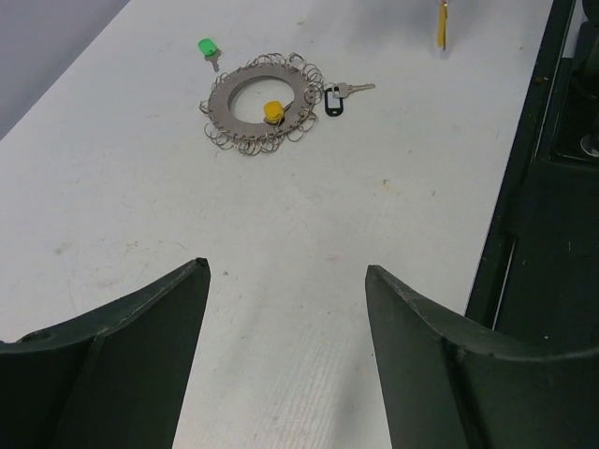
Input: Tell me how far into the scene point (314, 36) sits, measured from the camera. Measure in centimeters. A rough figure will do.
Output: 52 centimeters
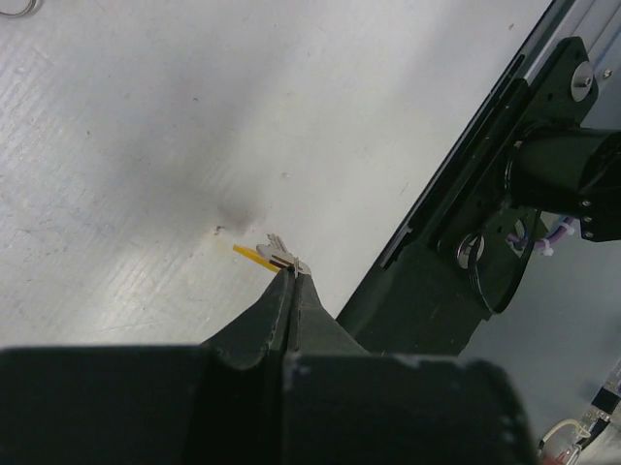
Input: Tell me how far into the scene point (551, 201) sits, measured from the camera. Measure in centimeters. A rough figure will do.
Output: 26 centimeters
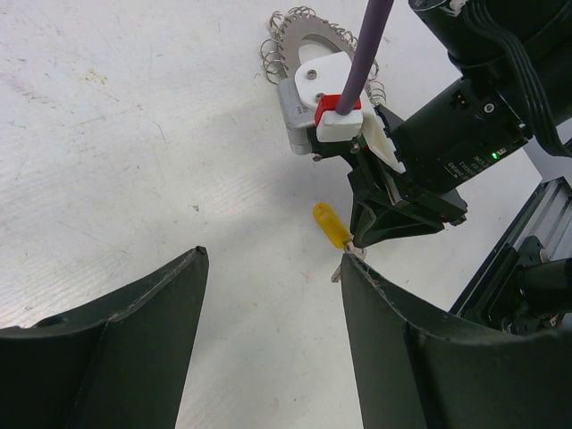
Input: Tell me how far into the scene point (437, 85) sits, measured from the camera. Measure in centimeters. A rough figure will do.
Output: 53 centimeters
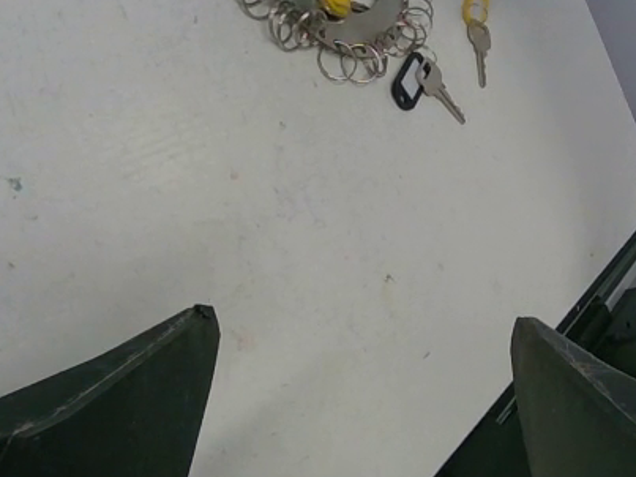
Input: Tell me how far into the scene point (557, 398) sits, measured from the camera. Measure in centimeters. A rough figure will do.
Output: 11 centimeters
